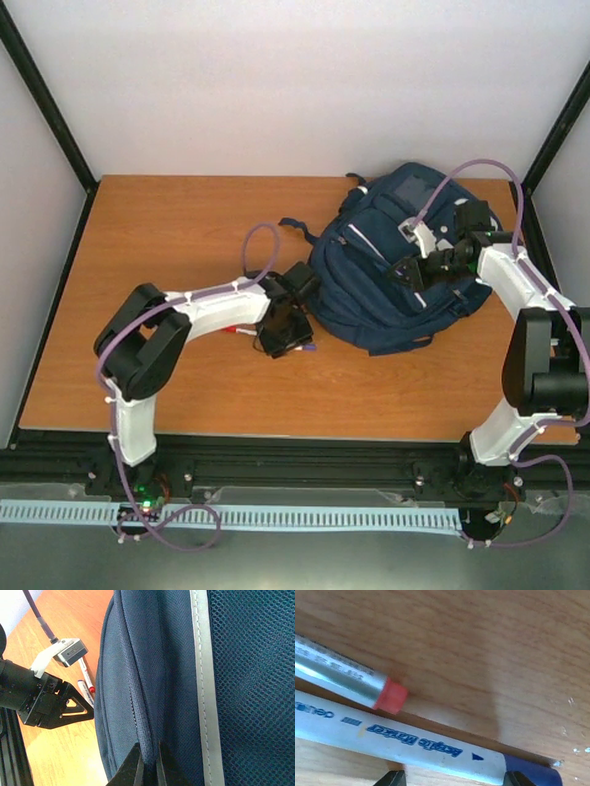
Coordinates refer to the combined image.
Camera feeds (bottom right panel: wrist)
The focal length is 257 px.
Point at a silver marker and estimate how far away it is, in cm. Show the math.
Pixel: (312, 660)
Endpoints: (313, 683), (328, 649)
Size in the image = √((328 − 313)² + (683 − 649)²) = 37 px
Actual size ≈ 1.0 cm
Depth = focal length × actual size / size in the image = 257 × 1.0 / 37 = 6.9 cm
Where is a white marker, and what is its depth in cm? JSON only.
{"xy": [377, 732], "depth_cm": 7.8}
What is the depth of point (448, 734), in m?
0.094
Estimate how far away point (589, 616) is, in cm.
8.5
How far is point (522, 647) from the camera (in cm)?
8.5
